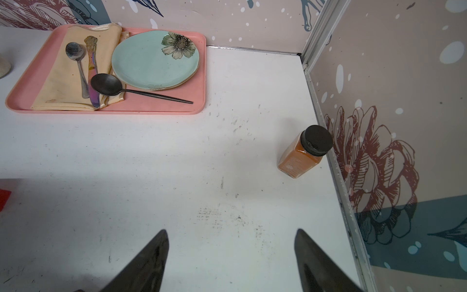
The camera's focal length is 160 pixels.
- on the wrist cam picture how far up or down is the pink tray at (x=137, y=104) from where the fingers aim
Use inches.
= up 0.1
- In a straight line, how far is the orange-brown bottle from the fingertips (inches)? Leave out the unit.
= 7.2
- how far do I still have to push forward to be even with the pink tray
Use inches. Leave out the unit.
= 11.4
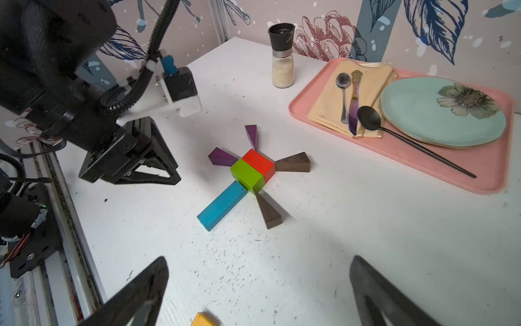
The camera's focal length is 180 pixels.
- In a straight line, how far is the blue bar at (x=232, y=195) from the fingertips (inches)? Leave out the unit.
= 9.3
